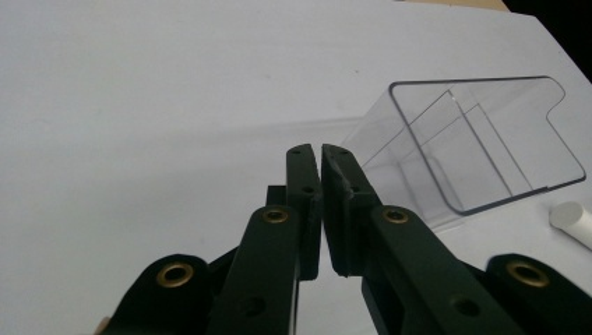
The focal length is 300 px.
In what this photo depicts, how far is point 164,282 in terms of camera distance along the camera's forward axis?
58mm

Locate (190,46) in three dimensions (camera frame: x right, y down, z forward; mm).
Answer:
(-82, -94, 234)

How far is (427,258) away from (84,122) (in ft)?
0.670

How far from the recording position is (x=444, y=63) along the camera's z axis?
33.1 cm

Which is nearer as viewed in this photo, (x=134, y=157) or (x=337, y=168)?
(x=337, y=168)

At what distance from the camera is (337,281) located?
0.623 feet

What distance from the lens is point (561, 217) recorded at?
265 millimetres

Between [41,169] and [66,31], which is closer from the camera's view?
[41,169]

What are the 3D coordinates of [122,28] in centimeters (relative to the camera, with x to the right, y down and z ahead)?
(-12.8, -10.3, 22.2)

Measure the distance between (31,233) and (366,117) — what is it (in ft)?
0.579

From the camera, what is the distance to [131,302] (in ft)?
0.175

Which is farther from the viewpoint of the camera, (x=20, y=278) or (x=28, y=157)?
(x=28, y=157)

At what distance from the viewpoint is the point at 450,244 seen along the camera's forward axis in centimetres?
22.7

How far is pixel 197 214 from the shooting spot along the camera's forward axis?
18.2cm

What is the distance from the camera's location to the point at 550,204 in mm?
285

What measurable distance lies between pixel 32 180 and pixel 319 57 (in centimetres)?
22.3

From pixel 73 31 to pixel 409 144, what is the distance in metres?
0.234

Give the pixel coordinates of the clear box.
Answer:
(475,152)
